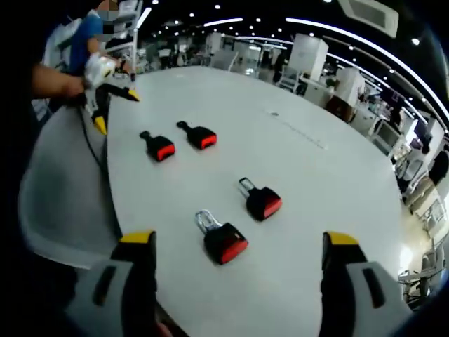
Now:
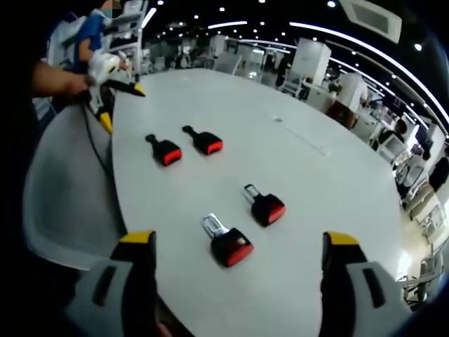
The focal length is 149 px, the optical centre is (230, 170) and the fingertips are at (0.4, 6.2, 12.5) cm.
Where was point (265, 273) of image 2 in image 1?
[261, 270]
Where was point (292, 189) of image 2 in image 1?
[289, 182]
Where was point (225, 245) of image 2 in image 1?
[219, 241]
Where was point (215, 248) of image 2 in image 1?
[208, 244]
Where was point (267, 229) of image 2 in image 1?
[263, 224]
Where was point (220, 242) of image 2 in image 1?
[213, 238]
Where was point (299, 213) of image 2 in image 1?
[296, 207]
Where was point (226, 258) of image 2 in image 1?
[220, 255]
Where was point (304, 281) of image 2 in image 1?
[303, 277]
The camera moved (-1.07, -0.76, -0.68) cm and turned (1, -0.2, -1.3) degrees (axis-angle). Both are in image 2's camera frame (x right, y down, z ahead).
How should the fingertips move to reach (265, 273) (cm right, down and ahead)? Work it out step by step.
Match in image 1: (261, 270)
Lens distortion: too large to triangulate
Depth by eye ≈ 18.8 cm
Right of the camera ≈ 5.6 cm
Down from the camera ≈ 16.3 cm
From the fingertips = (right, down, depth) - fingertips = (5.6, 16.3, 18.8) - (0.4, 6.2, 12.5) = (5.2, 10.1, 6.3) cm
Would closing now pinch that exact spot? no
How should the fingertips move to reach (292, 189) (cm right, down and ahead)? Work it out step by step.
Match in image 1: (289, 182)
Lens distortion: small
Without the rotation = (289, 182) rotated by (-1, 0.2, 1.3) degrees = (289, 186)
Disparity in x = 289 - 292 = -3 px, too small to triangulate
Depth by eye ≈ 32.3 cm
Right of the camera ≈ 14.6 cm
Down from the camera ≈ 4.4 cm
From the fingertips = (right, down, depth) - fingertips = (14.6, 4.4, 32.3) - (0.4, 6.2, 12.5) = (14.2, -1.8, 19.8) cm
Would closing now pinch that exact spot? no
